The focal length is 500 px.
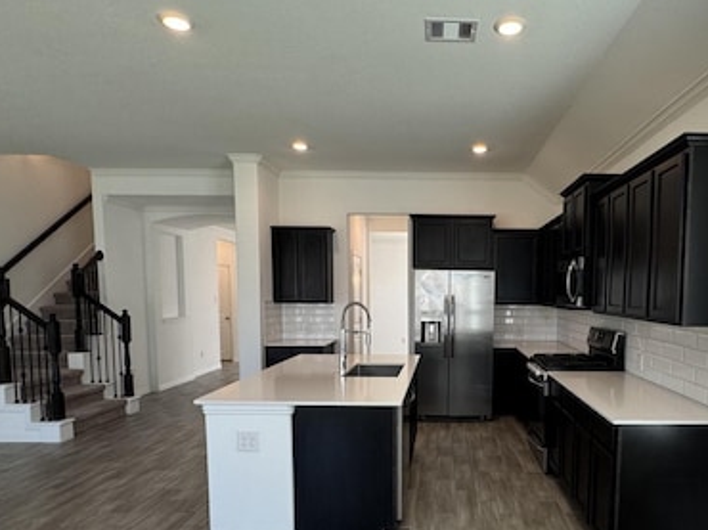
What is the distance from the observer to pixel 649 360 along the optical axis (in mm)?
3280

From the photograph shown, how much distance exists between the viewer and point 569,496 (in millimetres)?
3190

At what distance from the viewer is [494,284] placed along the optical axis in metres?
5.75

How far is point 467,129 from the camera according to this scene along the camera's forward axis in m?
4.52

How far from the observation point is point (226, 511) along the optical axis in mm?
3071

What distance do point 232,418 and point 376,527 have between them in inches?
42.7

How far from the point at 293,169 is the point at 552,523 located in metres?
4.91

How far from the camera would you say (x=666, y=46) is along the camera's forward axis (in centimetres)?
256

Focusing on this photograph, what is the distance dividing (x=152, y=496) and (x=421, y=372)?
2.94 metres

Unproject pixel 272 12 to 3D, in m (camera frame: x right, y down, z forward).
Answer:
(-0.36, -1.25, 2.90)

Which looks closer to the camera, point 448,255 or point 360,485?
point 360,485

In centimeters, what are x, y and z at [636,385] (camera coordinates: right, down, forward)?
(196, 83, 311)

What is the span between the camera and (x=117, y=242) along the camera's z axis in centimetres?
730

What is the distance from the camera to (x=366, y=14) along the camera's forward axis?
2.80 meters

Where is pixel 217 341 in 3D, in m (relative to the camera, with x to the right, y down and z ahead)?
(-2.45, 1.53, 10.07)

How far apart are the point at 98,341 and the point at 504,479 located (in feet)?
18.0

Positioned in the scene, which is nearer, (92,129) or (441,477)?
(441,477)

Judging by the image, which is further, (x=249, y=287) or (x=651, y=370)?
(x=249, y=287)

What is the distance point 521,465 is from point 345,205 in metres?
3.81

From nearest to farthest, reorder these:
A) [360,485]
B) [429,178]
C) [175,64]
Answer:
[360,485] → [175,64] → [429,178]

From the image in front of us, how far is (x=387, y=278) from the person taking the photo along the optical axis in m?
9.32

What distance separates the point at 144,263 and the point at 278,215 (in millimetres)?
2388

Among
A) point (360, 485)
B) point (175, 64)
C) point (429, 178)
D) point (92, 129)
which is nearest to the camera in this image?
point (360, 485)
